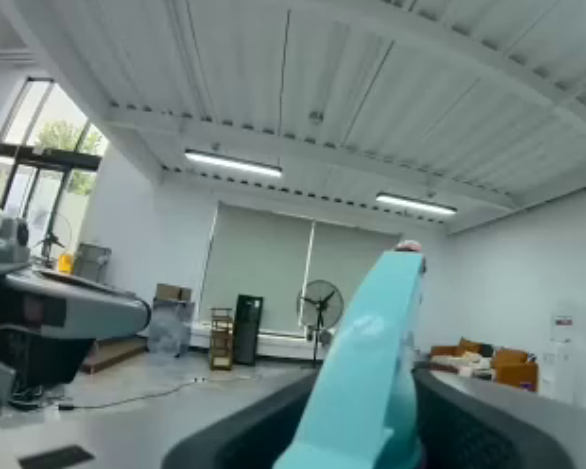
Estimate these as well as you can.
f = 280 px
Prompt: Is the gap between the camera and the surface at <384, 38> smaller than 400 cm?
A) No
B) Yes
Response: B) Yes

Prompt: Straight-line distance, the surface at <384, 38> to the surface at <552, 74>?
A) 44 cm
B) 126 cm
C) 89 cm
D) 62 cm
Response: B) 126 cm

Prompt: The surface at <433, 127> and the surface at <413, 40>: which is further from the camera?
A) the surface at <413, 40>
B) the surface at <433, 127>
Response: B) the surface at <433, 127>

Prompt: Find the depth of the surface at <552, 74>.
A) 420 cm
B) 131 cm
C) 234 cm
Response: B) 131 cm

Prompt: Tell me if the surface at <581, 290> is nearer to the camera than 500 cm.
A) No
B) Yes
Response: B) Yes

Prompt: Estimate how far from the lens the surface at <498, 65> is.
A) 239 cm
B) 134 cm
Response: B) 134 cm

